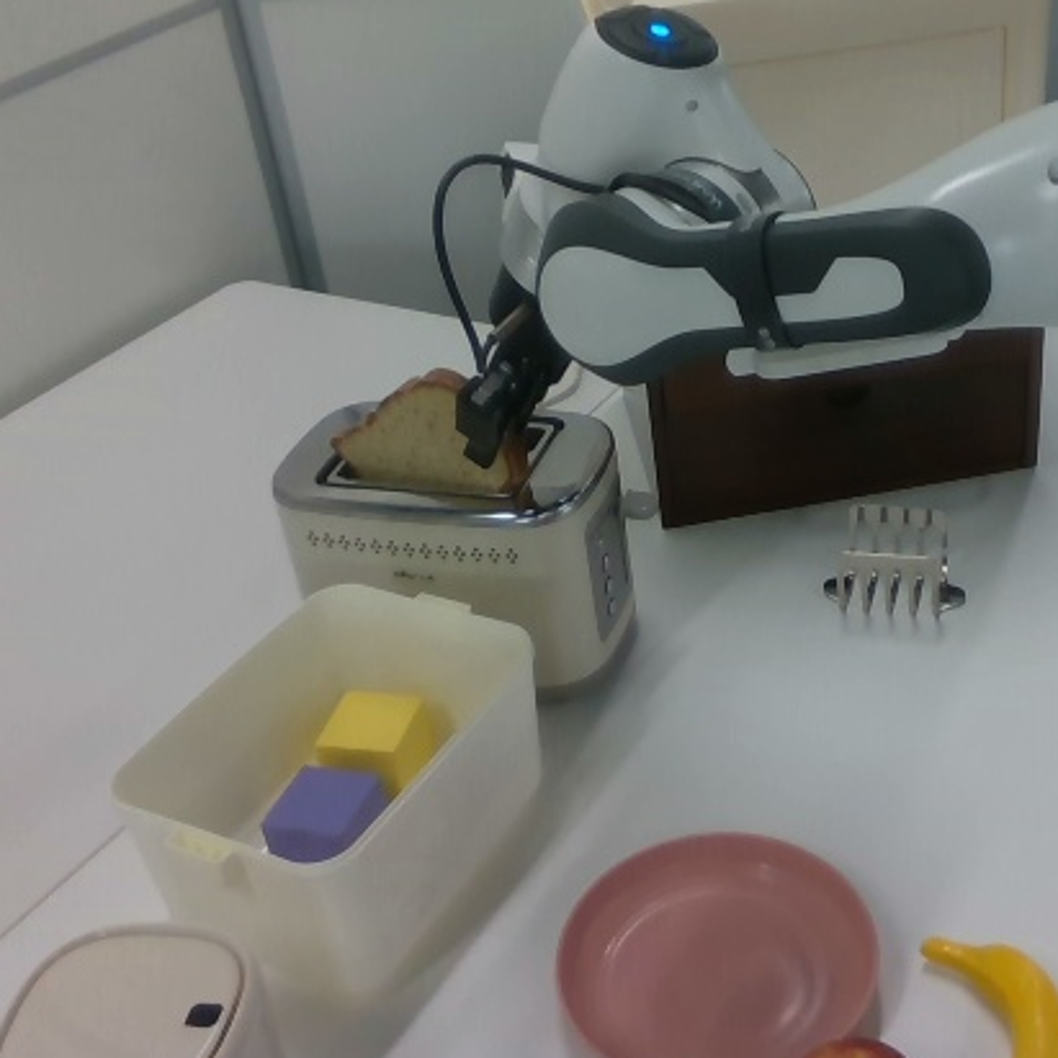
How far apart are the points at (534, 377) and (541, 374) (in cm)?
0.6
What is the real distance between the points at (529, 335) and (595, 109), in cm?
17.9
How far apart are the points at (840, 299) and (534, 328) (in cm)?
29.9
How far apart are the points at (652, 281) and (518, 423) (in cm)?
36.1
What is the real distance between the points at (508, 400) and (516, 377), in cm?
4.2
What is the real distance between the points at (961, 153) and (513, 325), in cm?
35.6
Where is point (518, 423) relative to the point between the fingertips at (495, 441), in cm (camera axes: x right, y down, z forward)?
1.6, -1.3, 0.7
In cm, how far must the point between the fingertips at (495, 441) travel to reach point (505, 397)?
7.1
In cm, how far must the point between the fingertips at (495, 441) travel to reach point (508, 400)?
7.2
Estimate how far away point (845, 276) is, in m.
0.73
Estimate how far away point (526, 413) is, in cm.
111.5
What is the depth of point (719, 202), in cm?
83.4
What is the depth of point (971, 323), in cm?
72.8
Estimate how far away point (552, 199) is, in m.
0.91
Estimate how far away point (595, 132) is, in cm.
86.5
